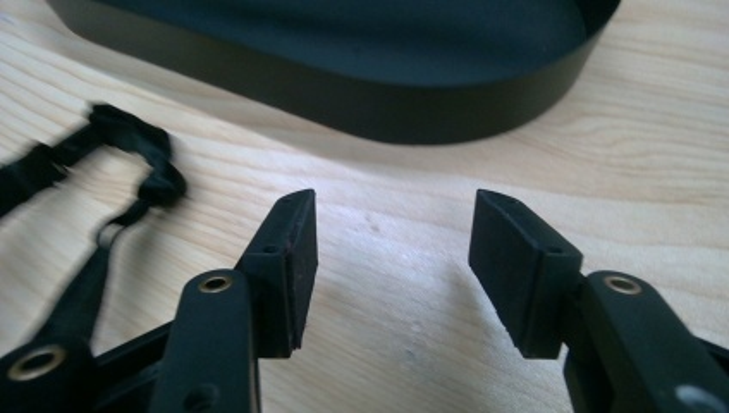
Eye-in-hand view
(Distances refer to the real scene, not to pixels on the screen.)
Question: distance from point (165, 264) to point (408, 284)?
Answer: 8.1 cm

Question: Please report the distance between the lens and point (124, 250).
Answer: 12.9 cm

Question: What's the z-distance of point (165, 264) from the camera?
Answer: 12.5 cm

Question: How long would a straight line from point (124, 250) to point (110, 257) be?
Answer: 1.6 cm

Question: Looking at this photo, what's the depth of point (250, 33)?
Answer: 18.0 cm

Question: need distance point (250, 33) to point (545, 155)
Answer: 14.5 cm

